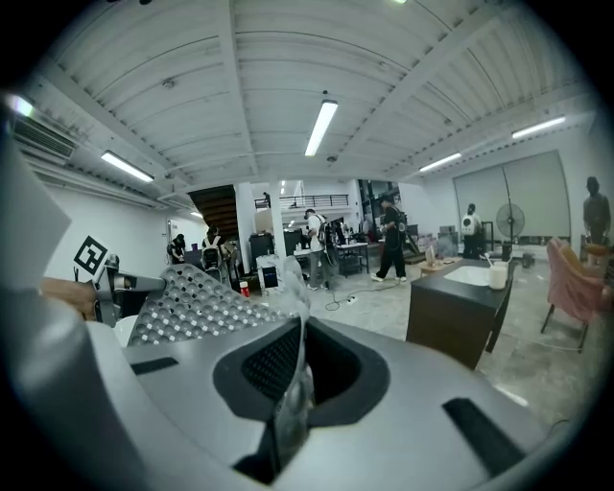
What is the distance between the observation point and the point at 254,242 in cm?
334.0

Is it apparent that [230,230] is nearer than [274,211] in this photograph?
No

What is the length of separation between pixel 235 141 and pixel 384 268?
3711mm

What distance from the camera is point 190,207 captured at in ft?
12.892

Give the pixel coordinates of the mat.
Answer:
[197,301]

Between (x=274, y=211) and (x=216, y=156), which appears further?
(x=274, y=211)

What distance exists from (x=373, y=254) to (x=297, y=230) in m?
2.500

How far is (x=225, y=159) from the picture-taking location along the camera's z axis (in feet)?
8.150

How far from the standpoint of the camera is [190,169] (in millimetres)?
2401

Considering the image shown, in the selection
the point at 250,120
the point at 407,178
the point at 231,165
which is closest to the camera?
the point at 250,120

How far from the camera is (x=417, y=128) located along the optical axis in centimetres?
189.0

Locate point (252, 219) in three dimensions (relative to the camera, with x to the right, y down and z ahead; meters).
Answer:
(-1.949, -0.962, 4.668)

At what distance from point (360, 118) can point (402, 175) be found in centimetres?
313.4

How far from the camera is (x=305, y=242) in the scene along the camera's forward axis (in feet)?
12.015

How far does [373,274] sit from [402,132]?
3.024 metres

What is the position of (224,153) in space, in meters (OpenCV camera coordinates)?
(-1.646, -1.789, 2.240)

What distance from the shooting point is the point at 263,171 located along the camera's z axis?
316.0cm

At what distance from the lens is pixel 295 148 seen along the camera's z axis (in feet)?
8.401
